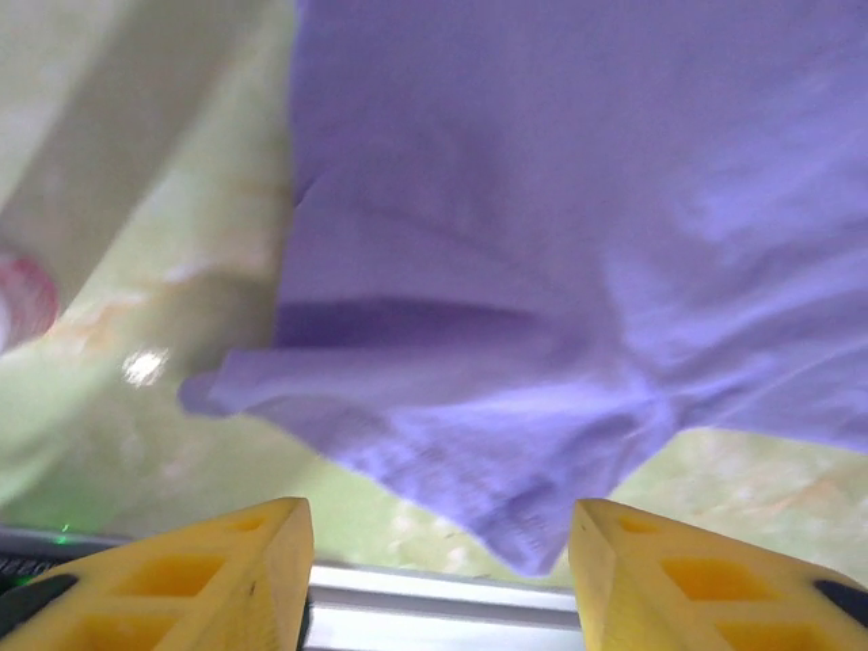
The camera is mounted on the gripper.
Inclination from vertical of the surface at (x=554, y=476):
89 deg
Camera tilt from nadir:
19 deg
